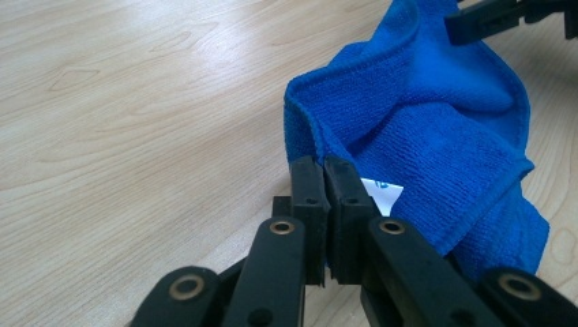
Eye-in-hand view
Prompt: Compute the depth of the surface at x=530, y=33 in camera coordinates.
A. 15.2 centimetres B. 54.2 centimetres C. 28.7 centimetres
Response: C

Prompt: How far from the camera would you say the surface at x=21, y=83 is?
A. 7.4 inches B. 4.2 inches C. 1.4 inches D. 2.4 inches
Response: A

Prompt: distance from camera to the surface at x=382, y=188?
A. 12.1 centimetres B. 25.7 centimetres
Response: A

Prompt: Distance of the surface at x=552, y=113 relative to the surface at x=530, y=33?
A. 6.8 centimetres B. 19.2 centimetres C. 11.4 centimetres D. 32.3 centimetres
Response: C

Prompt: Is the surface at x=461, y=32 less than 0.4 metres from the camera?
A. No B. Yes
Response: B

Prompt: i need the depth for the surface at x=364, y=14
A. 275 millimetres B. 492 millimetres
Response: A

